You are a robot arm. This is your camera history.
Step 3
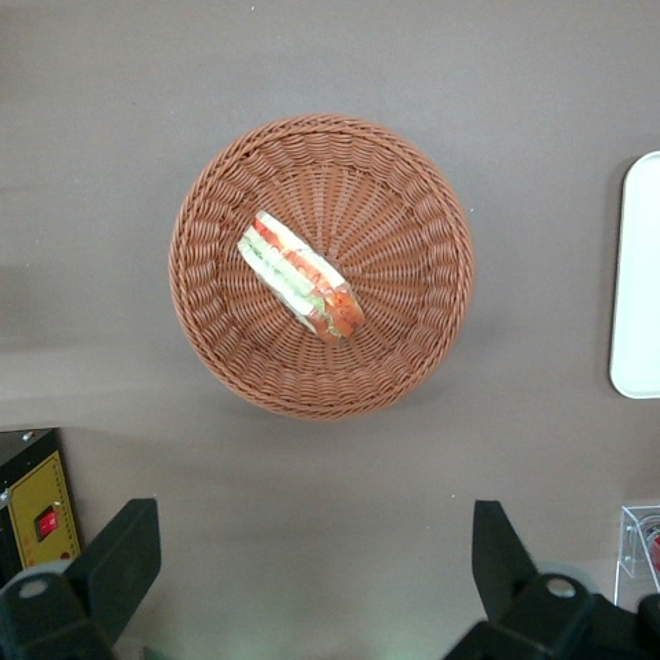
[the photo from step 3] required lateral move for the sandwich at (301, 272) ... left
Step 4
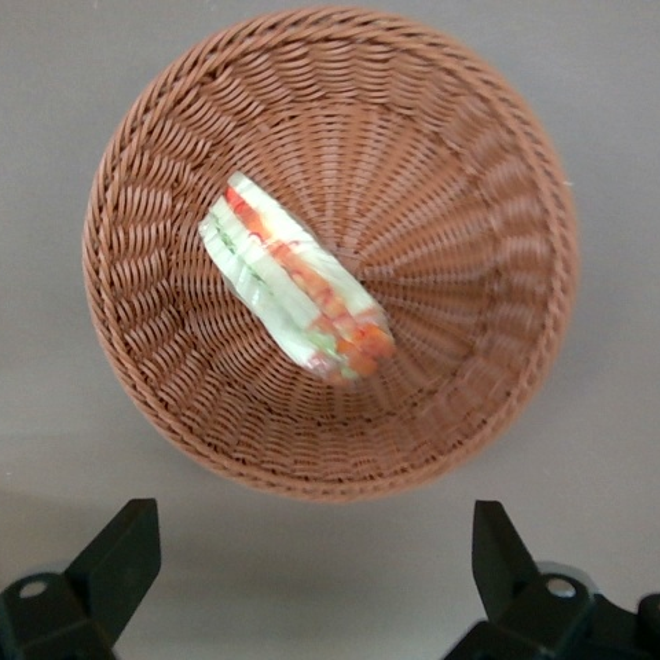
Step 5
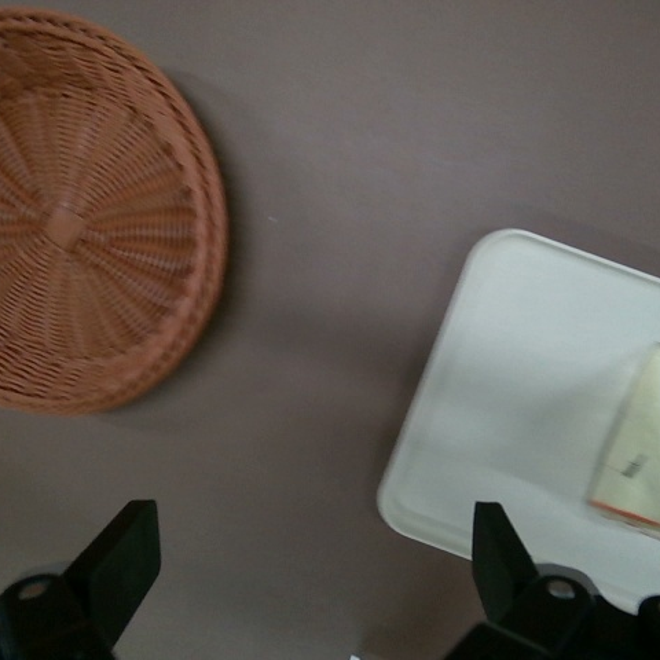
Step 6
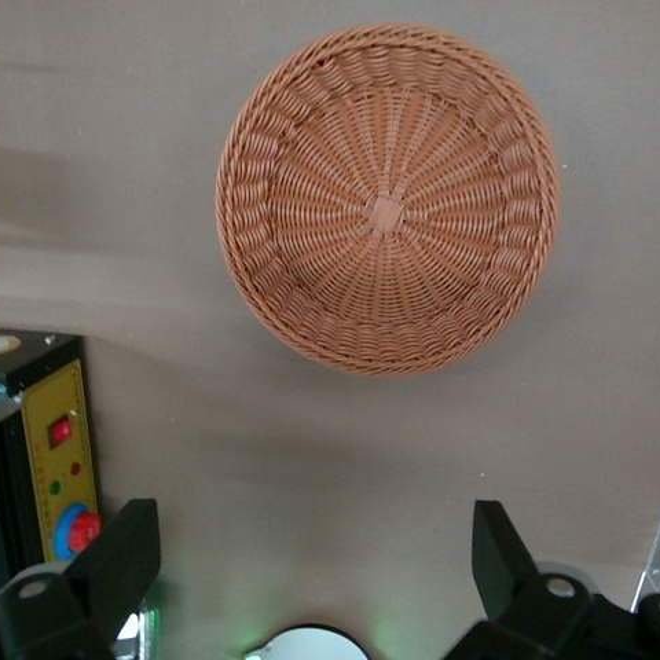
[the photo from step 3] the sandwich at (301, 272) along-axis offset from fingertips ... 31 centimeters
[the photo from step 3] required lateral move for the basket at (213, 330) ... left
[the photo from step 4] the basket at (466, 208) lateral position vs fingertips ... right by 8 centimeters
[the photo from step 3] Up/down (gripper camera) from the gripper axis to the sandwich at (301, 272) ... up
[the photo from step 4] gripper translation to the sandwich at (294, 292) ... left by 2 centimeters, up by 6 centimeters, forward by 11 centimeters
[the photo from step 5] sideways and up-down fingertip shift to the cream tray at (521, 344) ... right by 14 centimeters, up by 0 centimeters
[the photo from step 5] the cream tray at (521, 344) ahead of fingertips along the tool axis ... 25 centimeters
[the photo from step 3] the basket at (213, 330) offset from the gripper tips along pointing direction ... 39 centimeters
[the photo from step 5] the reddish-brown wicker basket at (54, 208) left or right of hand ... left
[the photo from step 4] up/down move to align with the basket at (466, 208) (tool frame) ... up by 10 centimeters
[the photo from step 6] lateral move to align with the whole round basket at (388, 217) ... right by 4 centimeters
